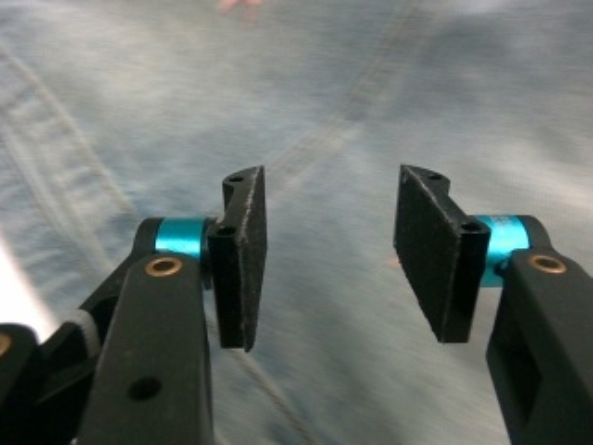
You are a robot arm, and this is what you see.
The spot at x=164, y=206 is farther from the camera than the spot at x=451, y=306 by 0.099 m.
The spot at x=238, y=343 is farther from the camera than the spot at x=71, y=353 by 0.022 m.
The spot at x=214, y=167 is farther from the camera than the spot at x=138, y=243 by 0.110 m.
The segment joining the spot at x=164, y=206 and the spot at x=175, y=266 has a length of 0.115 m.
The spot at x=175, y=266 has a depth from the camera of 0.075 m.
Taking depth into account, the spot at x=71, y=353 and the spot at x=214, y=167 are 0.138 m apart.
